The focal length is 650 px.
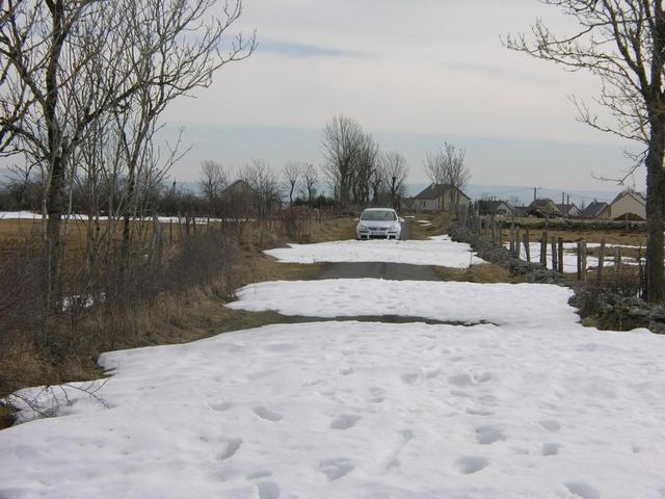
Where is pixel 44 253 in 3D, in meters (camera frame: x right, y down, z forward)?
(-3.02, 0.04, 6.84)

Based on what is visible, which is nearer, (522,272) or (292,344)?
(292,344)

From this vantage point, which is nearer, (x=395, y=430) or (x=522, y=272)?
(x=395, y=430)

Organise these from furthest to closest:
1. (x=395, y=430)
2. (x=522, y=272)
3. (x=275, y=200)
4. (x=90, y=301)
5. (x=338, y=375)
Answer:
(x=275, y=200)
(x=522, y=272)
(x=90, y=301)
(x=338, y=375)
(x=395, y=430)

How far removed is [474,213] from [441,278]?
16.5 meters

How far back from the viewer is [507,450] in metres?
4.23

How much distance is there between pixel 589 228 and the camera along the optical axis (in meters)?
49.1

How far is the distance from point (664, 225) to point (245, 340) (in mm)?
7598

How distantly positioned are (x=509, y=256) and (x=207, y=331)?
13.4 meters

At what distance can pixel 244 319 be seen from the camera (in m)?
10.1

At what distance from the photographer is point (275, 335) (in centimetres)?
855

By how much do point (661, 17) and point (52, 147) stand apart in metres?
9.11

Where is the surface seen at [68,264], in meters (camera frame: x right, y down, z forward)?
(-3.04, 0.17, 7.50)

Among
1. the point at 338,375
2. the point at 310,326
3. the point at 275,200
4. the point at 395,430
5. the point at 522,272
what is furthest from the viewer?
the point at 275,200

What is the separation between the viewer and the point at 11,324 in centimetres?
545

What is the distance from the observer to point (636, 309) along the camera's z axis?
9445mm

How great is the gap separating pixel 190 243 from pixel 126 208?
11.0ft

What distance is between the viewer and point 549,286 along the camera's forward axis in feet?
45.1

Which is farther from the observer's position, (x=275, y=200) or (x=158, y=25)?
(x=275, y=200)

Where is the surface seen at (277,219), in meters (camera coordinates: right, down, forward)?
(-2.41, -1.31, 28.84)

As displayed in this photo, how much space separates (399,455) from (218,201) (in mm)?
22005

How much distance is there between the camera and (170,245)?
14.7m

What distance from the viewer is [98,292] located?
299 inches
